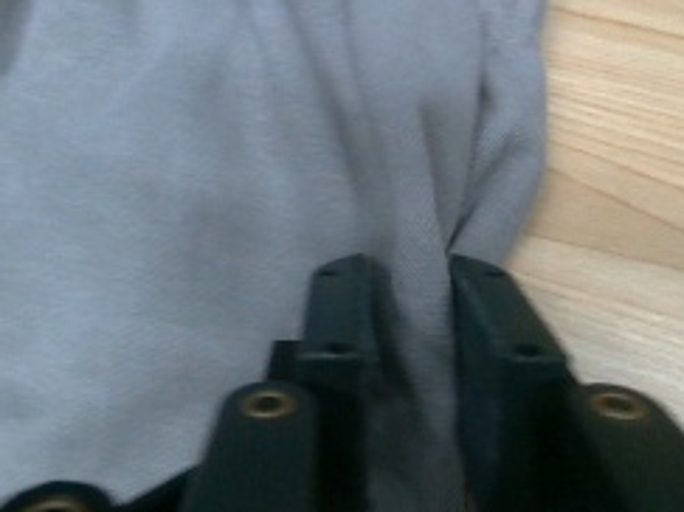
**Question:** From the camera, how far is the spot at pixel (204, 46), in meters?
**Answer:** About 0.129 meters.

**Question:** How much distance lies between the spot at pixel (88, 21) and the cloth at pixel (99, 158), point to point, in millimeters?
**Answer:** About 39 millimeters.

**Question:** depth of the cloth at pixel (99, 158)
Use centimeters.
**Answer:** About 11.6 centimeters.

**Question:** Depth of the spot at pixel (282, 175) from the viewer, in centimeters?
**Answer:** About 10.9 centimeters.

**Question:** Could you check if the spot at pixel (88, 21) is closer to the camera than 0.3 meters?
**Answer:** Yes.

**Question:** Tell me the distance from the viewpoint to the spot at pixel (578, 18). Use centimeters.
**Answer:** About 14.6 centimeters.

